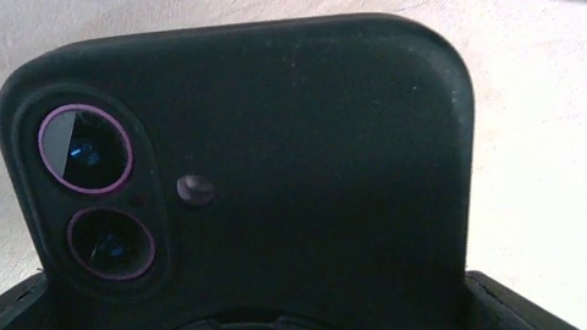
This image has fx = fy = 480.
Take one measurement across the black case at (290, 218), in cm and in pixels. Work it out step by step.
Actual size ~ 7.1 cm
Edges: (26, 218), (467, 218)
Size in pixels = 467 - 26 = 441 px
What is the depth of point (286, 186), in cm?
7.2
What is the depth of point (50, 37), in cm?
18.2
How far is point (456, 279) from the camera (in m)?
0.076
